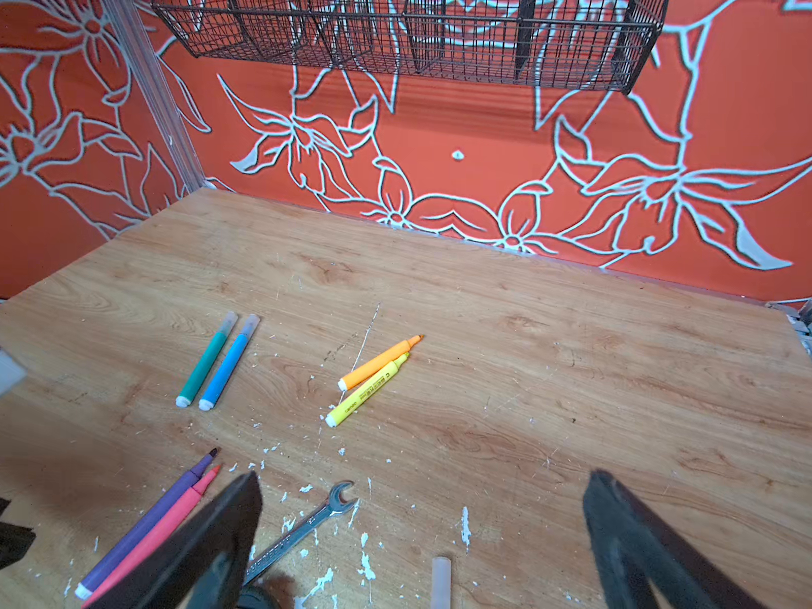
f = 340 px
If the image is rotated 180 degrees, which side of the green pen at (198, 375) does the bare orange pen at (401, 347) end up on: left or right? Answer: Left
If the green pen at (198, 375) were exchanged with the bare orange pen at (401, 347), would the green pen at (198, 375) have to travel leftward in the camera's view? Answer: No
